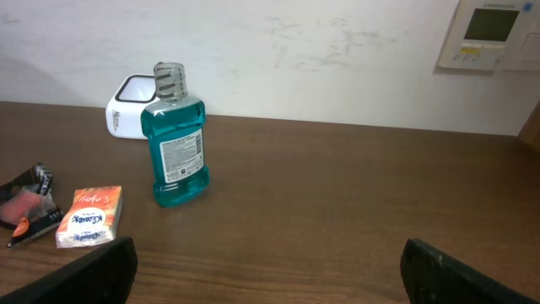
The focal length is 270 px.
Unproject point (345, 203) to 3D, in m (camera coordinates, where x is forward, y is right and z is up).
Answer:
(0.383, 0.109, -0.073)

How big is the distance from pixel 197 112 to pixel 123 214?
6.22 inches

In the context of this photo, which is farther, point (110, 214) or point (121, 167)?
point (121, 167)

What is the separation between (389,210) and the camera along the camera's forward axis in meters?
0.374

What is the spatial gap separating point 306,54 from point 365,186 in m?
0.305

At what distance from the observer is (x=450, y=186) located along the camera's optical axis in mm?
437

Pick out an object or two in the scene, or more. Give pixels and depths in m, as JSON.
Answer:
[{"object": "pale control panel", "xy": [491, 34], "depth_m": 0.542}, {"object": "plain white wall", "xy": [337, 58], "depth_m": 0.574}]

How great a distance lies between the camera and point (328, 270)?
285mm

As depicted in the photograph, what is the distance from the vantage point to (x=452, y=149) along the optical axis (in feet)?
1.822

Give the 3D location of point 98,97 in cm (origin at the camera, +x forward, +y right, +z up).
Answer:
(63.1, -39.3, 12.4)

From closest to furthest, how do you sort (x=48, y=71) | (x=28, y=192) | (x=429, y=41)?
1. (x=28, y=192)
2. (x=429, y=41)
3. (x=48, y=71)

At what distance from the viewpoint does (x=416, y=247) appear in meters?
0.086

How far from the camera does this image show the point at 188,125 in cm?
32.1

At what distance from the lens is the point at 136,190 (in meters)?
0.382

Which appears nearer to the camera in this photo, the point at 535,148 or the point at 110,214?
the point at 110,214

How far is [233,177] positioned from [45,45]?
0.520 metres

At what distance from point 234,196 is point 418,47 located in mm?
483

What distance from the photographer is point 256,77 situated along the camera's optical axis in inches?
23.50
